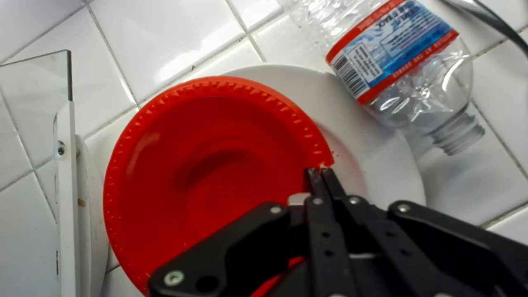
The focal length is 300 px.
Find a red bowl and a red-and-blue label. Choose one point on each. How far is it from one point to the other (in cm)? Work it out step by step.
Red bowl: at (214, 173), depth ≈ 22.9 cm
Red-and-blue label: at (390, 49), depth ≈ 17.5 cm
Offset in the image plane ≈ 13.4 cm
Depth offset = 22.9 − 17.5 = 5.4 cm
Straight-line distance = √(offset in the image plane² + depth offset²) = √(13.4² + 5.4²) = 14.4 cm
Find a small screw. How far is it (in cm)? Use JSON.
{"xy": [61, 151], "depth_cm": 22.9}
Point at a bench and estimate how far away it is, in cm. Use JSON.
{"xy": [156, 37], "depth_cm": 26.6}
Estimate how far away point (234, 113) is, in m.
0.201
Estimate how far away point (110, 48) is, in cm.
27.3
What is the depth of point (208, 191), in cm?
22.9
